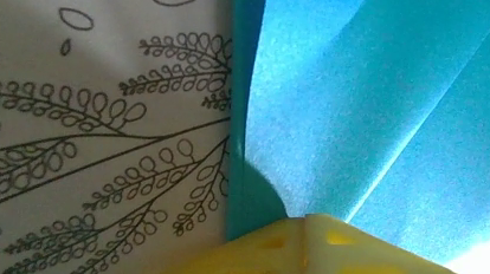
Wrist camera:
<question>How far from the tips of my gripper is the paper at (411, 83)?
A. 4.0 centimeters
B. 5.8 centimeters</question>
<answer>A</answer>
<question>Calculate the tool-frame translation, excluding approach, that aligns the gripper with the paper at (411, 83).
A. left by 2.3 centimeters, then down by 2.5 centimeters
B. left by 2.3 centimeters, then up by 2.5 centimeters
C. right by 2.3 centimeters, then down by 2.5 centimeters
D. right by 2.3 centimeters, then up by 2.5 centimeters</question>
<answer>D</answer>
